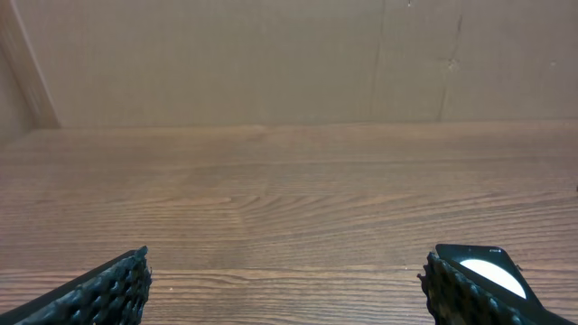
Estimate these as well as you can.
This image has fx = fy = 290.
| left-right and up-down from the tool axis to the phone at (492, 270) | right 19.8 centimetres; down 14.6 centimetres |
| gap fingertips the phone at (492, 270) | 28.2 centimetres |
